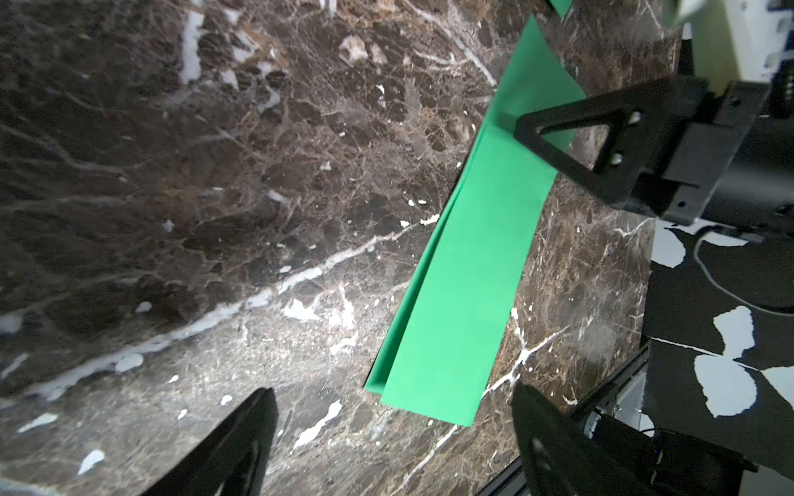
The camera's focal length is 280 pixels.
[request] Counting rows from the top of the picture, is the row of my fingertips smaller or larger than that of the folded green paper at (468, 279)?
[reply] Larger
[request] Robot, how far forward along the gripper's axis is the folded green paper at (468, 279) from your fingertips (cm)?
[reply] 11.9 cm
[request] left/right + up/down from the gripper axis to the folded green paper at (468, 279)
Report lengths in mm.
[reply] Right: 62 mm and down: 36 mm
